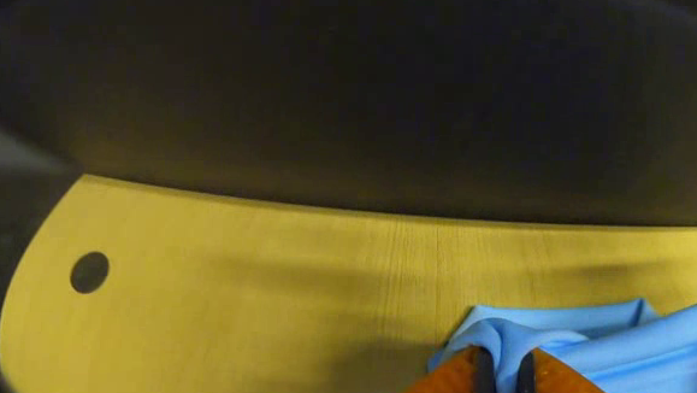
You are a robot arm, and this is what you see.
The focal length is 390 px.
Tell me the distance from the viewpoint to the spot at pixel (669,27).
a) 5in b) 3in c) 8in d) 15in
a
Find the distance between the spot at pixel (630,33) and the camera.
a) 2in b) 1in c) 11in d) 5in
d
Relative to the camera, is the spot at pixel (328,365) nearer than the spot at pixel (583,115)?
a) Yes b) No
b
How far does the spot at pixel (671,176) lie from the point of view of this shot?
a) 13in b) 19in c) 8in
c
